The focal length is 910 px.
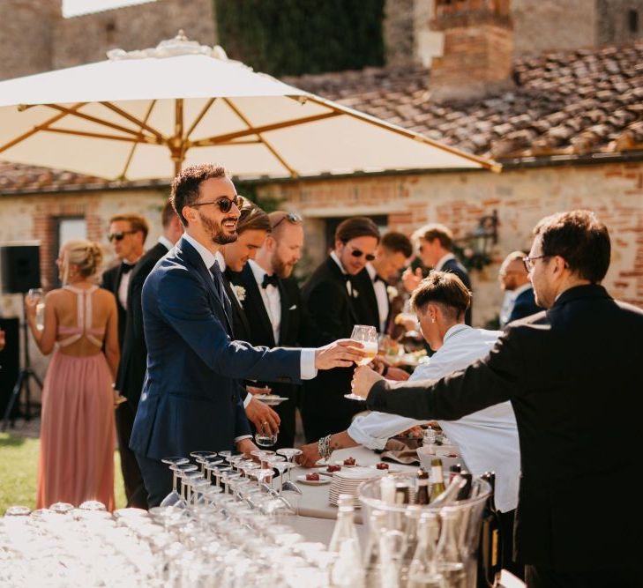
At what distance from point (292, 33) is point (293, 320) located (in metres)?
15.0

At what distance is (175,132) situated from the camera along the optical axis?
5812 millimetres

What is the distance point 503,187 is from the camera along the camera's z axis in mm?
9836

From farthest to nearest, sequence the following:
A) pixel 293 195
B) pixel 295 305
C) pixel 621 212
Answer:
pixel 293 195
pixel 621 212
pixel 295 305

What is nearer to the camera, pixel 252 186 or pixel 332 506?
pixel 332 506

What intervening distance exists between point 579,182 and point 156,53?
5.58m

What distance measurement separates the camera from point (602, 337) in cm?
247

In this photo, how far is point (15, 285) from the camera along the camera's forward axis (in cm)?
1035

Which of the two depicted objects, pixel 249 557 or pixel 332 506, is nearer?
pixel 249 557

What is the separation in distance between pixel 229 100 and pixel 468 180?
469 centimetres

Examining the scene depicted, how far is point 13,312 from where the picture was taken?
13.6m

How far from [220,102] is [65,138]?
1.19m

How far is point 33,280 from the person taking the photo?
1041cm

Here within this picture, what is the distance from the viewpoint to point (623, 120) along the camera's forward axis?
966cm

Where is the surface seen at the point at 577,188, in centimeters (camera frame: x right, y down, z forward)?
(262, -108, 938)

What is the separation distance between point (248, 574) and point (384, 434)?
1.71 m

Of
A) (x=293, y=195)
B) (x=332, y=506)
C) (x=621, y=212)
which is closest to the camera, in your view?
(x=332, y=506)

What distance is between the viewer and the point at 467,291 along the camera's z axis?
3762 millimetres

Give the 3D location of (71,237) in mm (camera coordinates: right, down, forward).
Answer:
(-3683, -833, 13492)

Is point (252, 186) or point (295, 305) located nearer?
point (295, 305)

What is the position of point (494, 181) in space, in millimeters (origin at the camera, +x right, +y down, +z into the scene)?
(1873, -1223, 9906)

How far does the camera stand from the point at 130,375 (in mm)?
5254

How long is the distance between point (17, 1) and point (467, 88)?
1767 centimetres
